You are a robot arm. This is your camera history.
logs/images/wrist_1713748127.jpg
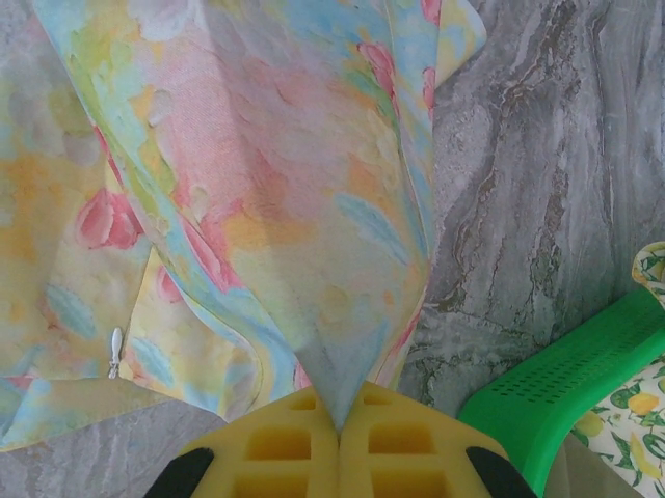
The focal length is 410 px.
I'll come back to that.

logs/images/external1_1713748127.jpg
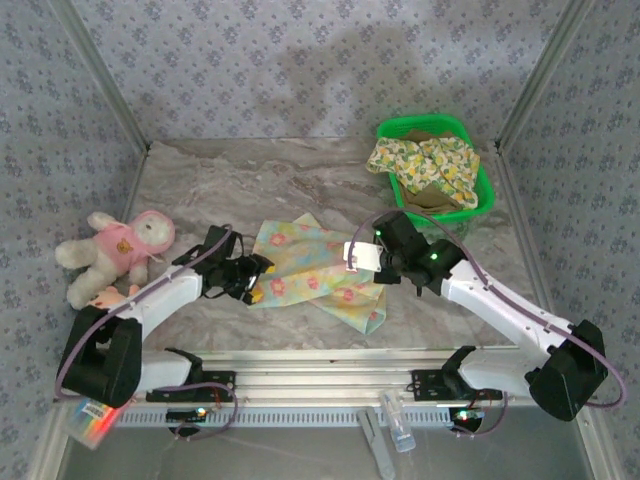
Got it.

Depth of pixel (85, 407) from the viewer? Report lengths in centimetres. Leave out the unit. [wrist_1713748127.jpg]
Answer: 20.0
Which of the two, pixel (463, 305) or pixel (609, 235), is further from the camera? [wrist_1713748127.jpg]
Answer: pixel (609, 235)
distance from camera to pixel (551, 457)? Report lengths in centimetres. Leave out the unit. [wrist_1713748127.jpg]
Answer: 23.4
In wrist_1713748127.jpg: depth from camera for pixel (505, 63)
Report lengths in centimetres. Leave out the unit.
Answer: 33.1
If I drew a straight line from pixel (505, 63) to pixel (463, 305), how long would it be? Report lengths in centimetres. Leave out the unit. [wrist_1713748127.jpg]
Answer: 20.2
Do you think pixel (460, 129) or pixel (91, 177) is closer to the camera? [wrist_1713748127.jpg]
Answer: pixel (91, 177)
